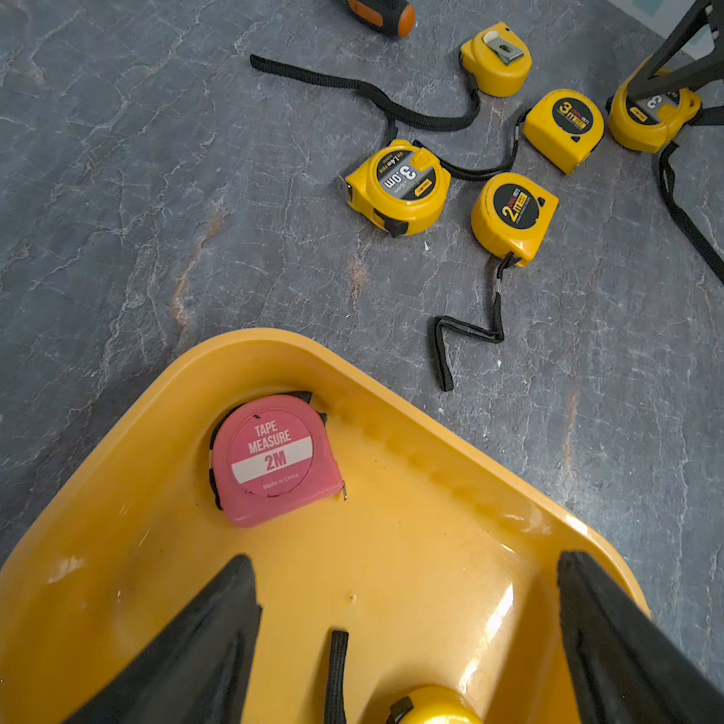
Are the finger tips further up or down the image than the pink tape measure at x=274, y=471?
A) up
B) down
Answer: B
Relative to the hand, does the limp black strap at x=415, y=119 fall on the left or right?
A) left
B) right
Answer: B
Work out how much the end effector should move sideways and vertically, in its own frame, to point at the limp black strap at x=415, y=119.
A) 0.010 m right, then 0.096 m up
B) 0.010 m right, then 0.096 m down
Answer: A
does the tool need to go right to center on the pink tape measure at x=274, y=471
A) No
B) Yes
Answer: A
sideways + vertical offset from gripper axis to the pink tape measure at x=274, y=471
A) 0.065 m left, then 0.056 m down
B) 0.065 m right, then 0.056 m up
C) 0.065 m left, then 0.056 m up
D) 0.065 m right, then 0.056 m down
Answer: A
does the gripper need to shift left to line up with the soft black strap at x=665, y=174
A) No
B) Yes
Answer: A
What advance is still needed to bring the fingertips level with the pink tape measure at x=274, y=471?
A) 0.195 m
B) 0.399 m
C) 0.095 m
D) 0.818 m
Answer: C
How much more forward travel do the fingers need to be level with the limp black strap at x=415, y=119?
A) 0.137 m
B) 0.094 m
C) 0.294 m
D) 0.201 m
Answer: C
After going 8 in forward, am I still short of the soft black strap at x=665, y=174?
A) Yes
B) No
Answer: A
